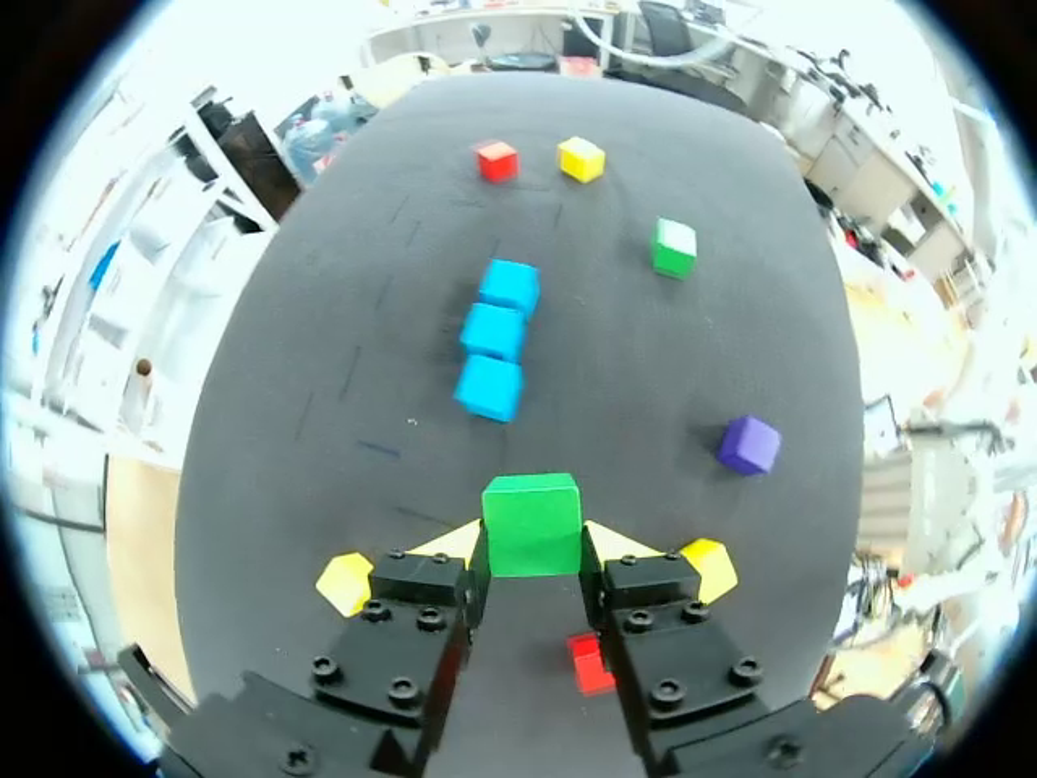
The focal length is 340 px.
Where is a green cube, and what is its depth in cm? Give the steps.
Position in the image: (530, 511)
Edge pixels: (484, 527), (580, 523)
Size in pixels = sqrt((580 - 484)^2 + (527 - 523)^2) = 96 px
Physical size ≈ 3.1 cm
Distance from the camera = focal length * physical size / size in pixels = 340 * 3.1 / 96 = 11.0 cm
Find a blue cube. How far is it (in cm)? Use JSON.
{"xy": [509, 282], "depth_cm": 22.2}
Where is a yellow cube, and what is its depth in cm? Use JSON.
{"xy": [580, 161], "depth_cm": 27.0}
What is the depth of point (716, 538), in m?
0.198
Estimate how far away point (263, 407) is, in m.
0.232
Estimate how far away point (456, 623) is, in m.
0.064
